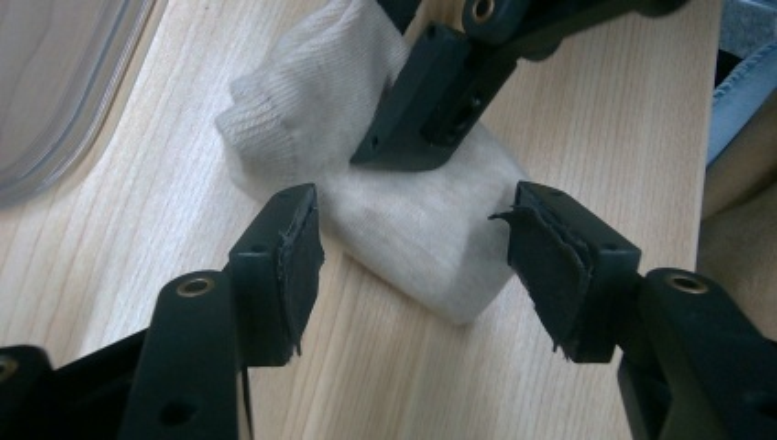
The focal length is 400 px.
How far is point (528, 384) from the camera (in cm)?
11.9
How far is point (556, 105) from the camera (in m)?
0.138
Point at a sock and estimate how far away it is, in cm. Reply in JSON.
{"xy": [413, 220], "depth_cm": 10.4}
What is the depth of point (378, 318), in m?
0.119
